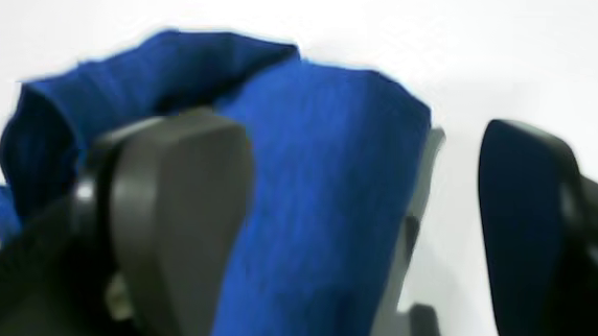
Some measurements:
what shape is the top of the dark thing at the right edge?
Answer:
it's rounded, like a blunt fingertip.
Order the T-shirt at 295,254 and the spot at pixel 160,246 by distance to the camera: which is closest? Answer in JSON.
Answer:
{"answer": "spot at pixel 160,246"}
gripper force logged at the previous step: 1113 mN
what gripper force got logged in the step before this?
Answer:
the logged gripper force was 1113 mN.
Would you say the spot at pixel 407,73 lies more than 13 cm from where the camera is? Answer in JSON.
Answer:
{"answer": true}
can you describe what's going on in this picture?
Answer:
a piece of blue cloth is lying bunched and folded on a white surface. two dark, blurry gripper fingers reach in from the left and right, with the left one in front of part of the cloth. there's a grey shadow along the cloth's right side.
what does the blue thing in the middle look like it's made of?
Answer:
soft fabric
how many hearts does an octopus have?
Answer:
three hearts
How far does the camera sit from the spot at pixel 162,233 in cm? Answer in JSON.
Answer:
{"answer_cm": 8.3}
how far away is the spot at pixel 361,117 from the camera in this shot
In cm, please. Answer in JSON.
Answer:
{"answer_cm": 18.9}
